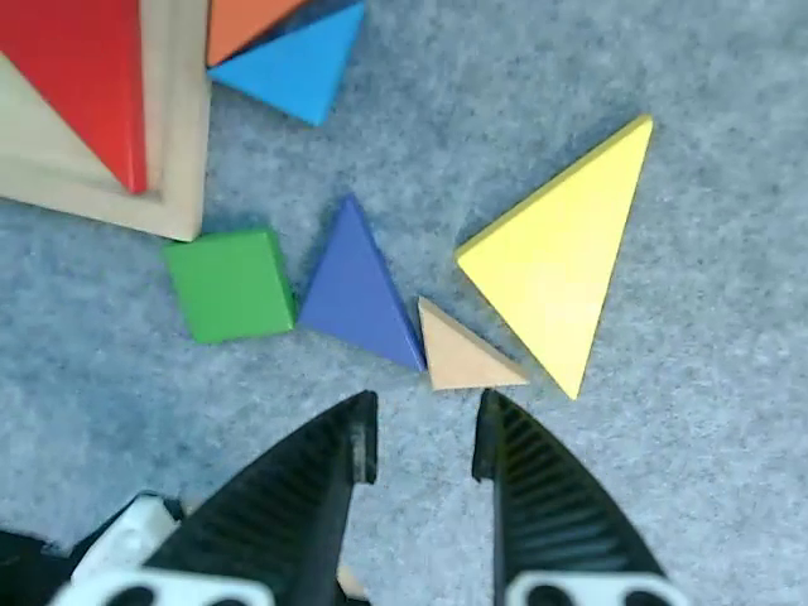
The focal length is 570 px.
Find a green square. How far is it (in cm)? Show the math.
Location: (230, 284)
Edges: (178, 300), (285, 273)
Apparent span = sqrt((285 - 178)**2 + (300 - 273)**2) = 110 px
Actual span ~ 3.7 cm
Depth = focal length * actual span / apparent span = 570 * 3.7 / 110 = 19.2 cm
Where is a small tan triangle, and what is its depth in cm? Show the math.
Location: (466, 357)
Edges: (439, 389), (477, 336)
Apparent span = sqrt((477 - 439)**2 + (389 - 336)**2) = 65 px
Actual span ~ 2.4 cm
Depth = focal length * actual span / apparent span = 570 * 2.4 / 65 = 21.0 cm
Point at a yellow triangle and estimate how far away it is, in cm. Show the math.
Location: (562, 265)
Edges: (492, 223), (615, 259)
Apparent span = sqrt((615 - 492)**2 + (259 - 223)**2) = 128 px
Actual span ~ 4.0 cm
Depth = focal length * actual span / apparent span = 570 * 4.0 / 128 = 17.8 cm
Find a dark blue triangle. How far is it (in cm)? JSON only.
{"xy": [355, 291], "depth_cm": 18.5}
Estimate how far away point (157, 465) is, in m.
0.23
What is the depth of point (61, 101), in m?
0.16
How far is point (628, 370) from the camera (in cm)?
20.2
